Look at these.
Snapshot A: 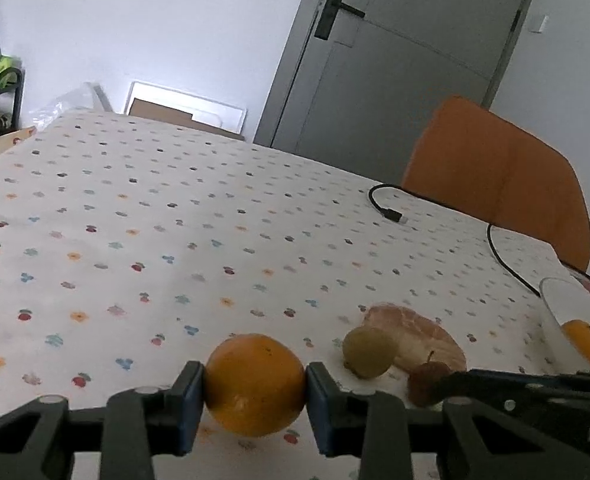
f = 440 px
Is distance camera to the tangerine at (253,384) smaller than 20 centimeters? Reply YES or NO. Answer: YES
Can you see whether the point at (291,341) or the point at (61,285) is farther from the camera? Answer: It would be the point at (291,341).
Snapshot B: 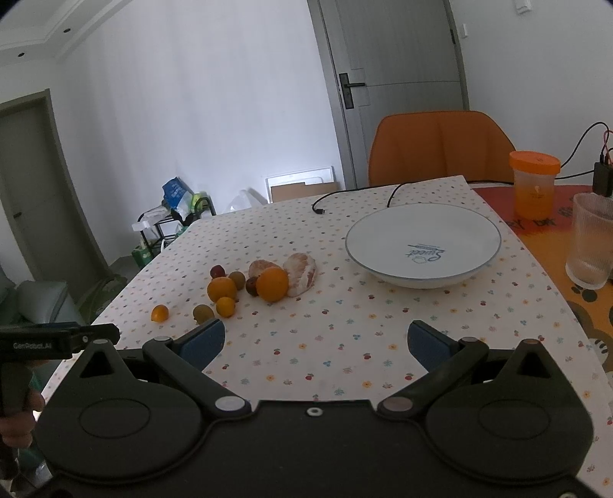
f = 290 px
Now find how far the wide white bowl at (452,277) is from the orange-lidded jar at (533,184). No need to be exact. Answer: That's roughly 28 centimeters.
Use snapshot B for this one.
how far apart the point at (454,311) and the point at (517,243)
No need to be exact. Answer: 17 centimeters or so.
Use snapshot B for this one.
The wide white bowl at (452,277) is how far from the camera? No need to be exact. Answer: Roughly 26 centimeters.
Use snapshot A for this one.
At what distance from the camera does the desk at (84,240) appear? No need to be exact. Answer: I'd estimate 23 centimeters.
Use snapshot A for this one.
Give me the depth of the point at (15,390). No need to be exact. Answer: That's 13 centimeters.
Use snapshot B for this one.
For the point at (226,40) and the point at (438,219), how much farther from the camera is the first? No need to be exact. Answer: 99 centimeters behind.
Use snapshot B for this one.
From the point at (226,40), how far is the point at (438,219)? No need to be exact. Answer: Approximately 181 centimeters.
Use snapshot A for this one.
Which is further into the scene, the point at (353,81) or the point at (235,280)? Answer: the point at (353,81)
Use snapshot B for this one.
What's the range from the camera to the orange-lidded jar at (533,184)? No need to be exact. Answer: Depth: 36 centimeters.
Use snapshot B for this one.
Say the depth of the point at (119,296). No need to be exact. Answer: The camera is 44 centimeters from the point at (119,296).
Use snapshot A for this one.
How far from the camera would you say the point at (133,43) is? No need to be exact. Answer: I'd estimate 143 centimeters.
